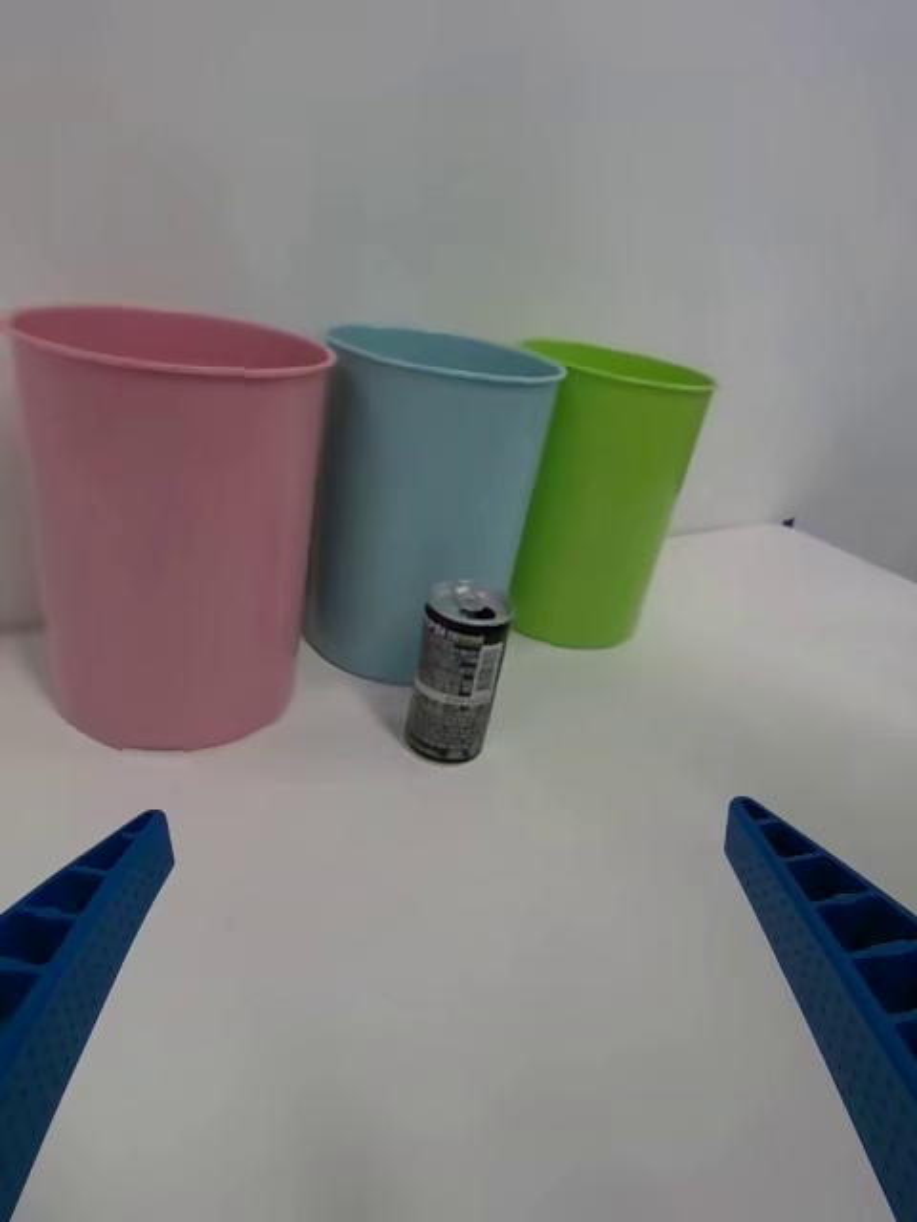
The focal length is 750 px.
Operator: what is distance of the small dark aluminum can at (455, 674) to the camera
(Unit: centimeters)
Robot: 43.6
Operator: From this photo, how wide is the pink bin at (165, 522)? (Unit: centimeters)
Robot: 14.8
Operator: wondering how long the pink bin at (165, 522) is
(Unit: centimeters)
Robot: 26.7
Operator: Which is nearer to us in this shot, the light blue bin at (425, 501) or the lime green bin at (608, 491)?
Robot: light blue bin
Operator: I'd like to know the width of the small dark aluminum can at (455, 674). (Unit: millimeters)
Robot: 49
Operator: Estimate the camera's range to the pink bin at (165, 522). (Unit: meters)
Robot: 0.370
